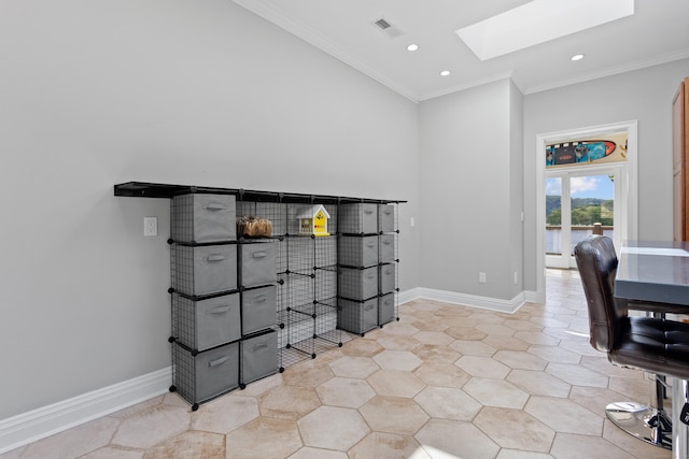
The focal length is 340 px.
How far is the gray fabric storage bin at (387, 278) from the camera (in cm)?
333.0
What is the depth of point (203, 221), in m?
1.977
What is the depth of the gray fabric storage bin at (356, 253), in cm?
311.1
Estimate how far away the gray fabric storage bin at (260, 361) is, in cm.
223.0
